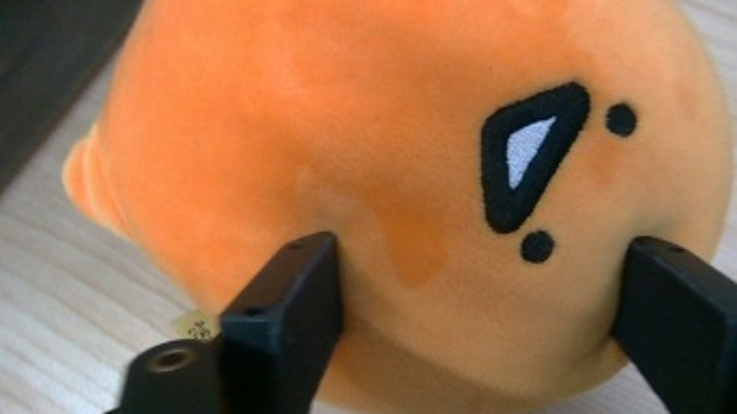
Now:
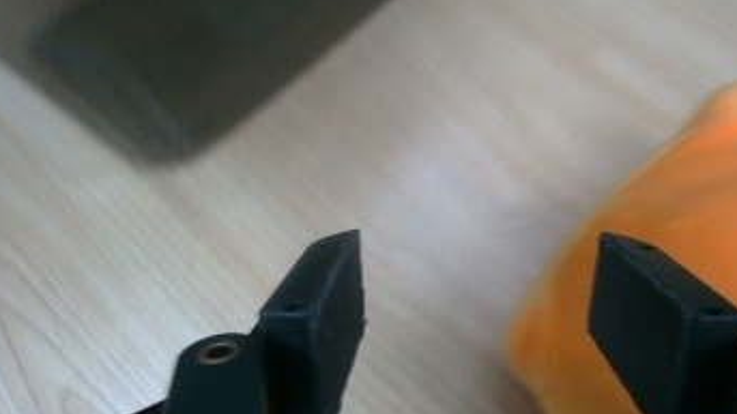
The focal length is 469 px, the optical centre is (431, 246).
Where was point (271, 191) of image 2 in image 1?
[43, 292]
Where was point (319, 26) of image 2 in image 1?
[70, 56]
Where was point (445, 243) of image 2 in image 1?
hidden
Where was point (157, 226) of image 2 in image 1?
out of view
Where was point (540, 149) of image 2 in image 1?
hidden
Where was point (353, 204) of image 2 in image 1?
[153, 279]
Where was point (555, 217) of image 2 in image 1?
hidden
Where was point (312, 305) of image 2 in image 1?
on the gripper
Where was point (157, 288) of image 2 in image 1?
out of view
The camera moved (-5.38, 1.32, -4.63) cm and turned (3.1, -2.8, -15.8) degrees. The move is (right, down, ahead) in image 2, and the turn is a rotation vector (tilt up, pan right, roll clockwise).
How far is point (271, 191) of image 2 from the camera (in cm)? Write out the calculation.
Match in image 1: (43, 292)
Lens distortion: small
Corrected for the turn = (43, 292) rotated by (-3.1, 2.8, 15.8) degrees = (78, 215)
Shift in x = 78 - 271 = -193 px
Pixels from centre = 78 - 431 = -353 px
Depth = (focal length * move right - pixels from centre * move ahead) / shift = (469 * (-5.38) - (-353) * (-4.63)) / (-193) = (-2523.22 - 1634.39) / (-193) = -4157.61 / (-193) = 21.5 cm
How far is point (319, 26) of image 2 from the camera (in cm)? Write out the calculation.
Match in image 1: (70, 56)
Lens distortion: small
Corrected for the turn = (70, 56) rotated by (-3.1, 2.8, 15.8) degrees = (171, 8)
Shift in x = 171 - 319 = -148 px
Pixels from centre = 171 - 431 = -260 px
Depth = (focal length * move right - pixels from centre * move ahead) / shift = (469 * (-5.38) - (-260) * (-4.63)) / (-148) = (-2523.22 - 1203.8) / (-148) = -3727.02 / (-148) = 25.2 cm
